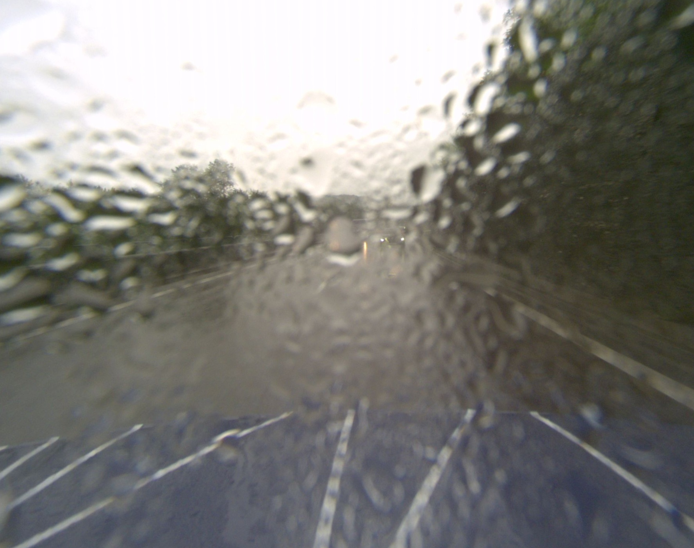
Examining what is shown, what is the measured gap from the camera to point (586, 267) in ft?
22.6

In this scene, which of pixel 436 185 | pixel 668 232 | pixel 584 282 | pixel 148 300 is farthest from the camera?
pixel 436 185

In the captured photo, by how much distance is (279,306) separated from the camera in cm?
782

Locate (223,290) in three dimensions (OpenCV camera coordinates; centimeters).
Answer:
(-344, 42, 1012)

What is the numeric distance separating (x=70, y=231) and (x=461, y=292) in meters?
16.7

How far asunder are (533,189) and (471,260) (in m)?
4.67

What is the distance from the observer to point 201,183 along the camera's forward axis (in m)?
26.6

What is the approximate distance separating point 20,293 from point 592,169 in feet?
39.4

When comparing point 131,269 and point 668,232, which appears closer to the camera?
point 668,232

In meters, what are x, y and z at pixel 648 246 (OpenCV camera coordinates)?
(4.71, -0.44, 5.47)

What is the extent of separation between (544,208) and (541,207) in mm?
222

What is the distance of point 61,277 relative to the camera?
8134mm

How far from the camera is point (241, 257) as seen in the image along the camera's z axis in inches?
720

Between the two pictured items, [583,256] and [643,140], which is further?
[583,256]

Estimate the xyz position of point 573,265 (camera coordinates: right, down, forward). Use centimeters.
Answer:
(472, -20, 739)

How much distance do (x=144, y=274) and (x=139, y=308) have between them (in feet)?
10.2

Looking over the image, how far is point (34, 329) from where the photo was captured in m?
6.60

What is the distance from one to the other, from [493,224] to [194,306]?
1055cm

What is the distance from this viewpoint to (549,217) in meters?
8.84

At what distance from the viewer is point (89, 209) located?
1744 cm

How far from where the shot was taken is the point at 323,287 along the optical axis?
1007cm

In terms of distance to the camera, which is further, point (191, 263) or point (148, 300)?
point (191, 263)

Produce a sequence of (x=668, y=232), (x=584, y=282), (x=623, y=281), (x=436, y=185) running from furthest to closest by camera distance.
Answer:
(x=436, y=185) → (x=584, y=282) → (x=623, y=281) → (x=668, y=232)
